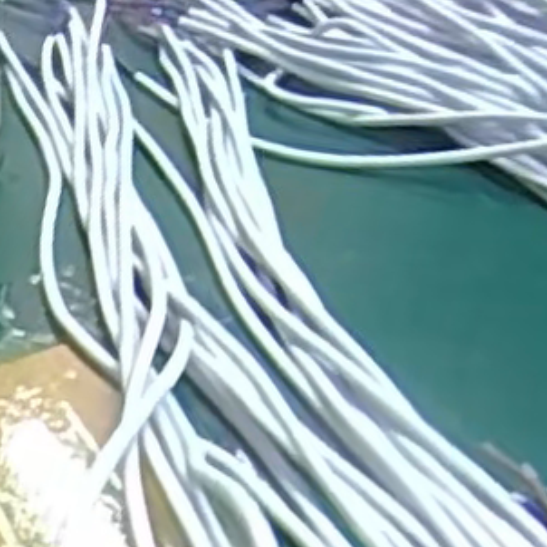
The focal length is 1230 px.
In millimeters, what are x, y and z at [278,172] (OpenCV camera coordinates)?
(2, -52, 635)

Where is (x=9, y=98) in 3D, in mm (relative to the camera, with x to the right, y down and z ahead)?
(-144, -95, 667)

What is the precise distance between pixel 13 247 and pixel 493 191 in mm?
232

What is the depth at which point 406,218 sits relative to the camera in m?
0.608

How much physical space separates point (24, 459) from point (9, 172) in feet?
0.728

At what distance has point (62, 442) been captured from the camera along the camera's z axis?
0.442 metres

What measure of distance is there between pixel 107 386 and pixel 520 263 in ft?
0.670

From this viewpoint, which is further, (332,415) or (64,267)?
(64,267)

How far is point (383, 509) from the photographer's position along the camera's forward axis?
1.370 feet

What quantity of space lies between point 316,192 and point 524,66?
0.433ft

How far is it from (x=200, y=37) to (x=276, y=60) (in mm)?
59

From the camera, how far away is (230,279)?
0.531 meters

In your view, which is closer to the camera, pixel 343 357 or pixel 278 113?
pixel 343 357

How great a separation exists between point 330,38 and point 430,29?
59mm

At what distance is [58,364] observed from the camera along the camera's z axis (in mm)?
480

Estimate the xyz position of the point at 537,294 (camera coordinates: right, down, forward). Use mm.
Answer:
(115, 9, 543)

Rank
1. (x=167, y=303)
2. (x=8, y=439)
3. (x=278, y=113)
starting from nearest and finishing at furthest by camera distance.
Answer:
1. (x=8, y=439)
2. (x=167, y=303)
3. (x=278, y=113)

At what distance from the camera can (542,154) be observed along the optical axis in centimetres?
59.6

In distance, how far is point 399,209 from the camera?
24.13 inches

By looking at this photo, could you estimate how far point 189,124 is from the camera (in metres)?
0.660

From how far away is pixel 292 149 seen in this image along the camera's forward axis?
640mm

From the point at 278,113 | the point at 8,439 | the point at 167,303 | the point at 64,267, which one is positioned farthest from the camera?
the point at 278,113

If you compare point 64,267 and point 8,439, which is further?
point 64,267
